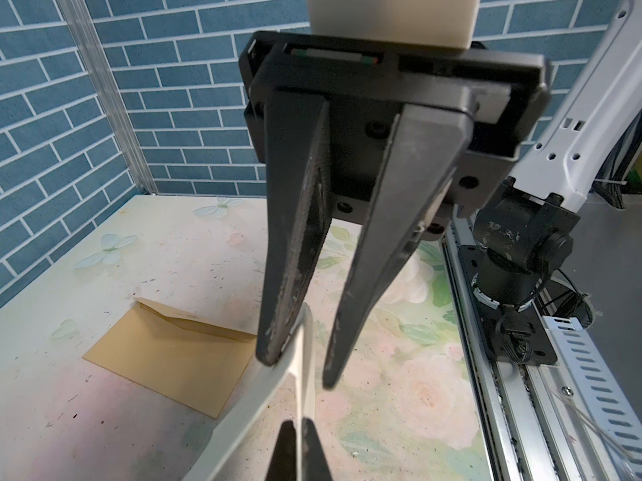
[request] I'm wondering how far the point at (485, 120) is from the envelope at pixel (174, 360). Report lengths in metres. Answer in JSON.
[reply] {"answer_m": 0.407}
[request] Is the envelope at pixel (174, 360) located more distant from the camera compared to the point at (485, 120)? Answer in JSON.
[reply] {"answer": true}
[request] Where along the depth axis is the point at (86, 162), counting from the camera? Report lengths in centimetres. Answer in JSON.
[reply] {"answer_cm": 62.7}
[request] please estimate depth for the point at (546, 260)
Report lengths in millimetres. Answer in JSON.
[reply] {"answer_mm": 340}
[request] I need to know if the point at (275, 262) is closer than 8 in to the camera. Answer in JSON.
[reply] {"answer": true}
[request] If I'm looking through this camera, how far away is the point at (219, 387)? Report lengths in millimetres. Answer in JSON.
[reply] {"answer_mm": 343}
